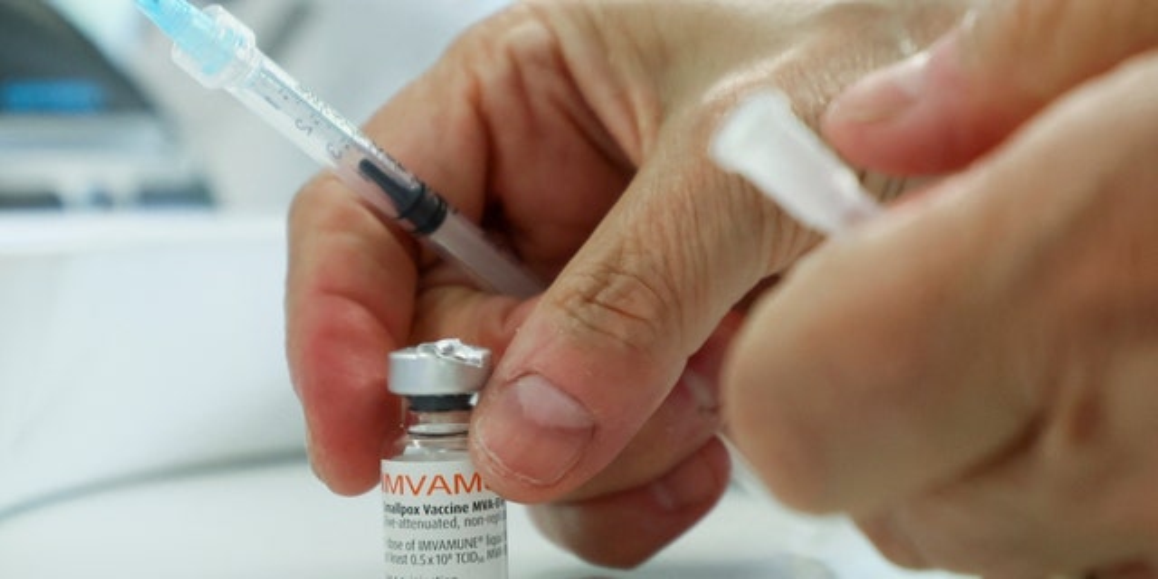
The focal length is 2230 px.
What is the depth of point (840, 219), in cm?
22.7
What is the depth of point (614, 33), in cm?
36.5
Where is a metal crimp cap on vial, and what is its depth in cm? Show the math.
Pixel: (438, 370)
Opposite edges: (389, 373), (489, 364)
Span in pixels = sqrt((489 - 389)^2 + (373 - 364)^2) = 100 px
Actual span: about 1.4 cm
Depth = focal length * actual span / span in pixels = 2230 * 1.4 / 100 = 31.2 cm
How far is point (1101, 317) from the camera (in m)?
0.218
